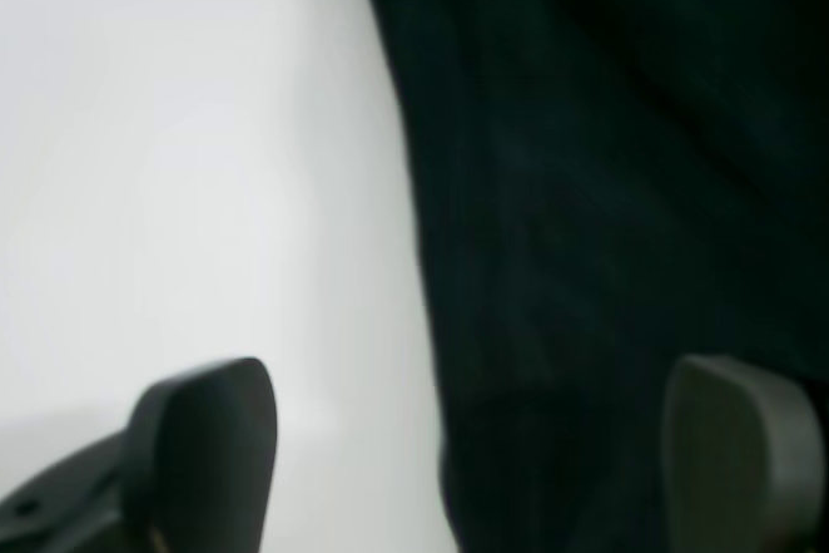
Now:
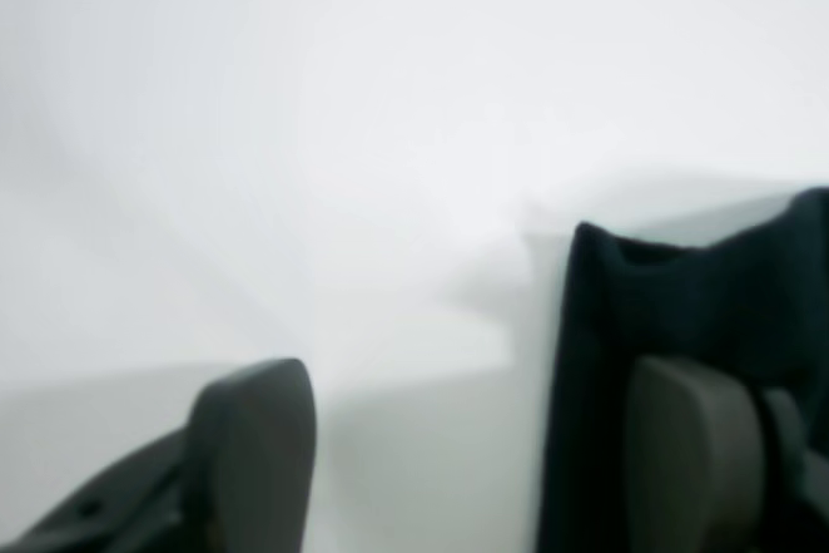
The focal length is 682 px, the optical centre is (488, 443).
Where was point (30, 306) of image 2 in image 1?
out of view
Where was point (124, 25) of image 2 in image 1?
out of view
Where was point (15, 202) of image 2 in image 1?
out of view
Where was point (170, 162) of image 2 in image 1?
out of view
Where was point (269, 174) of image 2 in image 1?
out of view
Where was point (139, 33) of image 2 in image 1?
out of view
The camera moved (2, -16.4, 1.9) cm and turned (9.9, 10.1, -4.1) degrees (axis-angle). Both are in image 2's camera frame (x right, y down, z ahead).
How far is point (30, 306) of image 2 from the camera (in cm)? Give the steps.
In image 1: out of view, so can't triangulate
Estimated depth: about 12.4 cm
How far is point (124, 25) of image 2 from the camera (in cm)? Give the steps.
In image 1: out of view, so can't triangulate
Estimated depth: about 11.9 cm
